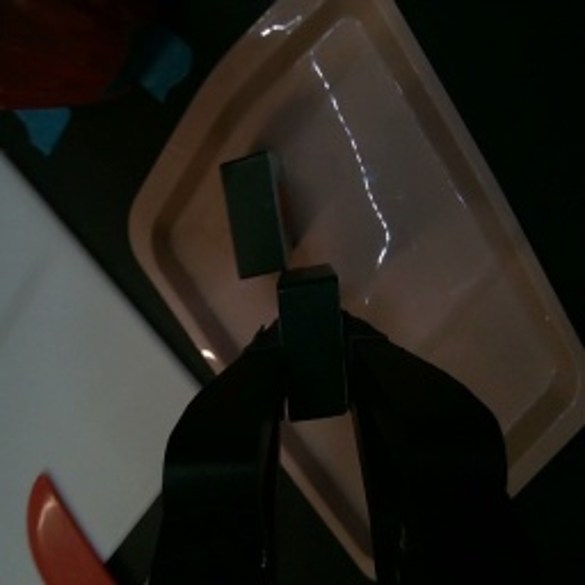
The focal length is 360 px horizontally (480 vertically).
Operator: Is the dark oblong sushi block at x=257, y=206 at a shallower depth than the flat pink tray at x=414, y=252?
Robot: Yes.
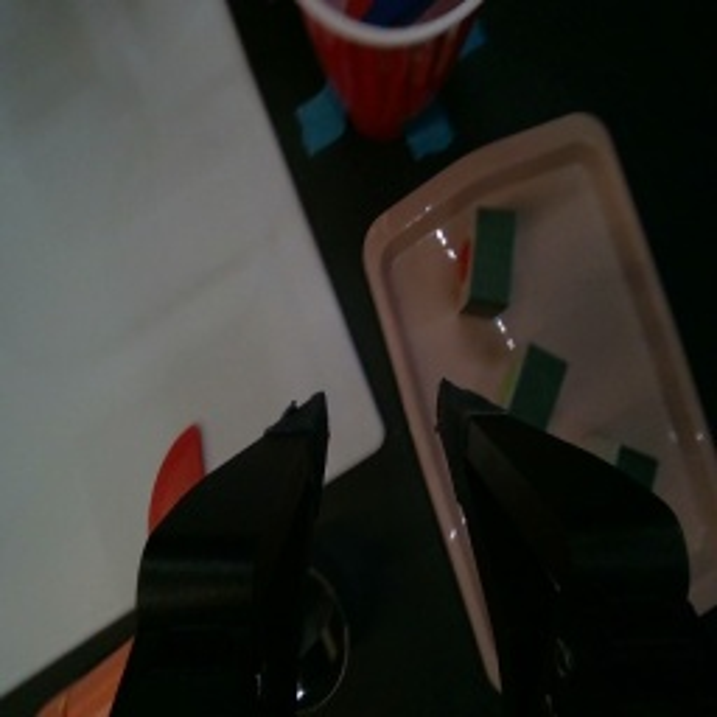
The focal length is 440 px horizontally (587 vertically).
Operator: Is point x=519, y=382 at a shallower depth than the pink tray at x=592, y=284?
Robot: Yes.
